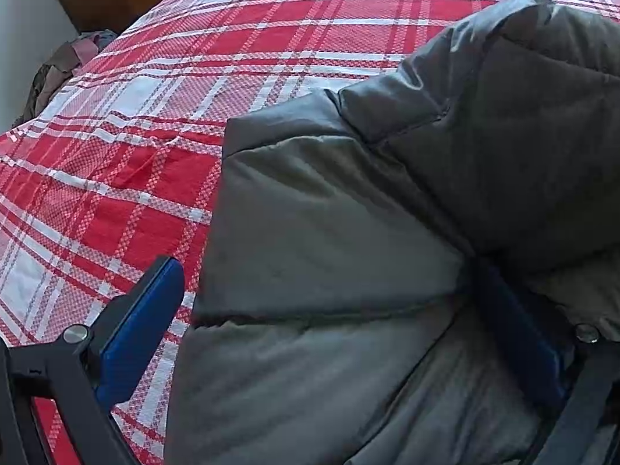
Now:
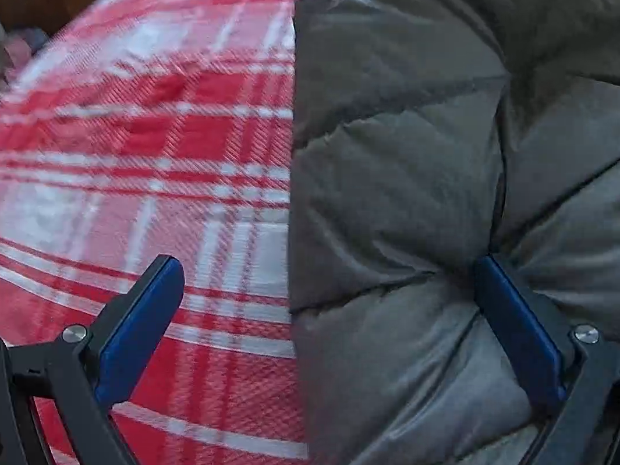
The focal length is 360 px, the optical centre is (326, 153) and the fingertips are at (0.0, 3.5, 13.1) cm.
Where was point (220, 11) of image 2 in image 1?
[219, 59]
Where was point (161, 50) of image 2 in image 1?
[146, 111]
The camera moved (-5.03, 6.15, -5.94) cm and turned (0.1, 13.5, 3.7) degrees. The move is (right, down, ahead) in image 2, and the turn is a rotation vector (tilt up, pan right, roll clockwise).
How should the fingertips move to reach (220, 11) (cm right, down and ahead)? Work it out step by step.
In image 1: (219, 59)
Lens distortion: noticeable, but triangulation still works here
With the camera's turn undone = (219, 59) rotated by (-0.1, -13.5, -3.7) degrees = (111, 60)
Parallax in x = 111 - 220 = -109 px
Pixels from centre = 111 - 326 = -215 px
Depth = (focal length × move right - pixels from centre × move ahead) / parallax = (360 × (-5.03) - (-215) × (-5.94)) / (-109) = (-1810.8 - 1277.1) / (-109) = -3087.9 / (-109) = 28.3 cm
Right of the camera ≈ -9.1 cm
Down from the camera ≈ -12.2 cm
From the fingertips = (right, down, depth) - fingertips = (-9.1, -12.2, 28.3) - (0.0, 3.5, 13.1) = (-9.1, -15.7, 15.2) cm
Is that point where the fingertips would close? no
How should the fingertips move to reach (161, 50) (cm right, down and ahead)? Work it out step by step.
In image 1: (146, 111)
Lens distortion: noticeable, but triangulation still works here
With the camera's turn undone = (146, 111) rotated by (-0.1, -13.5, -3.7) degrees = (20, 121)
Parallax in x = 20 - 161 = -141 px
Pixels from centre = 20 - 326 = -306 px
Depth = (focal length × move right - pixels from centre × move ahead) / parallax = (360 × (-5.03) - (-306) × (-5.94)) / (-141) = (-1810.8 - 1817.64) / (-141) = -3628.44 / (-141) = 25.7 cm
Right of the camera ≈ -13.2 cm
Down from the camera ≈ -8.3 cm
From the fingertips = (right, down, depth) - fingertips = (-13.2, -8.3, 25.7) - (0.0, 3.5, 13.1) = (-13.2, -11.8, 12.6) cm
Is that point where the fingertips would close? no
